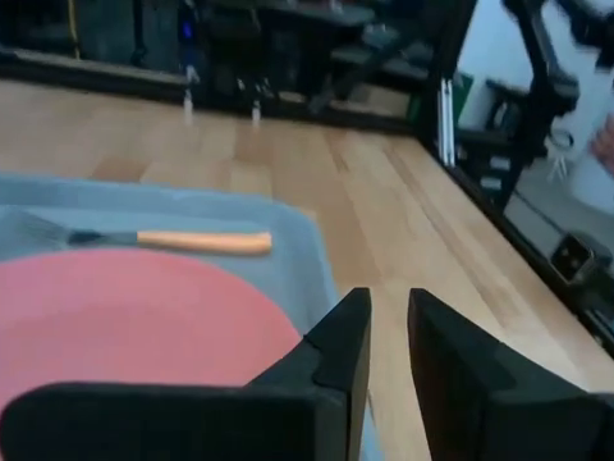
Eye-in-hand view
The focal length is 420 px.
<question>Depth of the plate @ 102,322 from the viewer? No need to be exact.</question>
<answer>28 cm</answer>
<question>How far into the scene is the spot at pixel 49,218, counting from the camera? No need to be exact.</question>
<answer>37 cm</answer>
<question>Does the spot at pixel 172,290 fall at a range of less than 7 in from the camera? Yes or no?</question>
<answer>No</answer>
